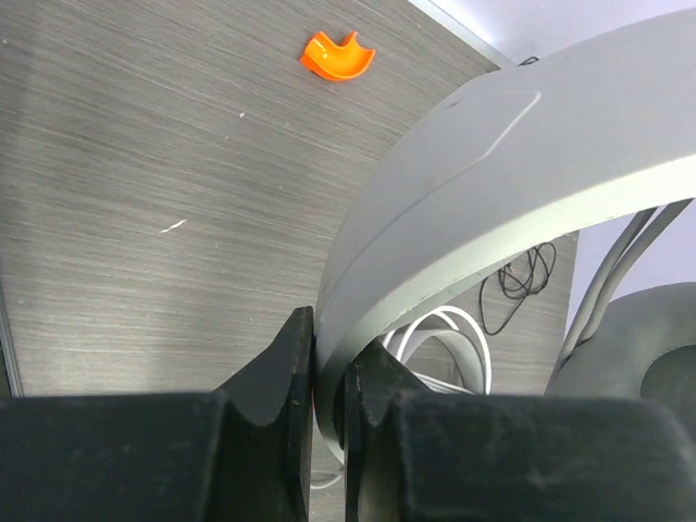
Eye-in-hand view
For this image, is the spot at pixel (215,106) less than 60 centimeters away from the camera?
Yes.
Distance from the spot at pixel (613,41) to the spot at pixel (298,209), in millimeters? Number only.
410
